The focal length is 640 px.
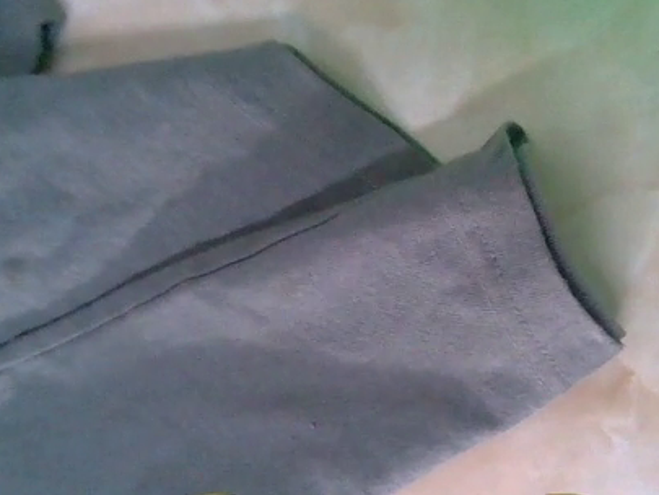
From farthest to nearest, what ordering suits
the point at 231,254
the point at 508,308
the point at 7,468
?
the point at 7,468, the point at 231,254, the point at 508,308

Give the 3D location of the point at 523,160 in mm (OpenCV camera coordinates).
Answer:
(45, -20, 146)

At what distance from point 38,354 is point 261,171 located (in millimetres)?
118

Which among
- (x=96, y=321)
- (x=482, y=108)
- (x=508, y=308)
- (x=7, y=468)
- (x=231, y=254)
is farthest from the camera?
(x=7, y=468)

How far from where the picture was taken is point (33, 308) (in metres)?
0.245

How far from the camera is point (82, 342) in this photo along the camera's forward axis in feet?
0.791

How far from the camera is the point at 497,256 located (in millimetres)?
150

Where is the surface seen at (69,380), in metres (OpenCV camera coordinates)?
(-0.097, 0.050, 0.246)

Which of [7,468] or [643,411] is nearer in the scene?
[643,411]

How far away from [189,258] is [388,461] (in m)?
0.092

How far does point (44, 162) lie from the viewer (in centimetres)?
22.3

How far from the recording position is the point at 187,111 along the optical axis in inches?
7.95

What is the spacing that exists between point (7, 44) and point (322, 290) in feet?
0.495

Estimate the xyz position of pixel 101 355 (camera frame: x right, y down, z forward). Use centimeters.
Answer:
(-8.2, 4.0, 23.8)

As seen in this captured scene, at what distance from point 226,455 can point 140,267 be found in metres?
0.071

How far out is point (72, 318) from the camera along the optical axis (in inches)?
9.48

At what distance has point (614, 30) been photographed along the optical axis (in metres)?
0.158

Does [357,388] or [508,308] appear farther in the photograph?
[357,388]

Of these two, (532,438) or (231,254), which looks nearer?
(532,438)

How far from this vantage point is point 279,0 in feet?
0.654

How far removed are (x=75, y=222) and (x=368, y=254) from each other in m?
0.113

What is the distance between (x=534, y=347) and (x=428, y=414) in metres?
0.044

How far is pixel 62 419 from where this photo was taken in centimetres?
24.9
